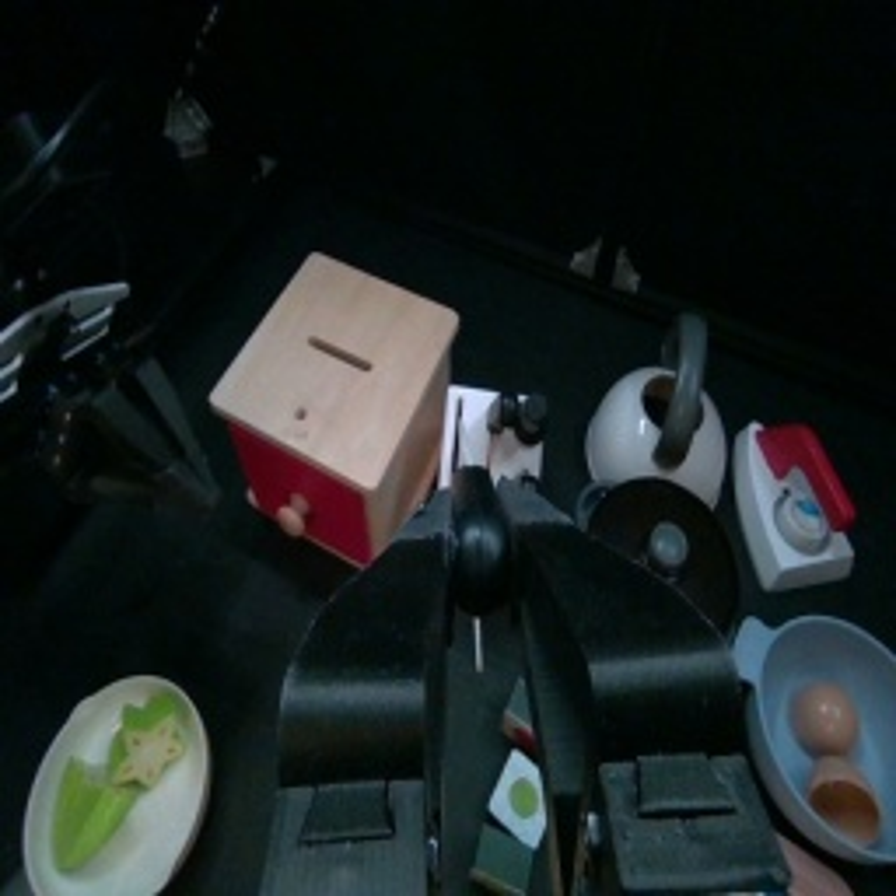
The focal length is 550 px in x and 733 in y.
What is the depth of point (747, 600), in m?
0.468
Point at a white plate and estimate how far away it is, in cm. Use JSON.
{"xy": [159, 827], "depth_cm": 37.2}
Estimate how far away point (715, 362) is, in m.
0.611
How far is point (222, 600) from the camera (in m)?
0.485
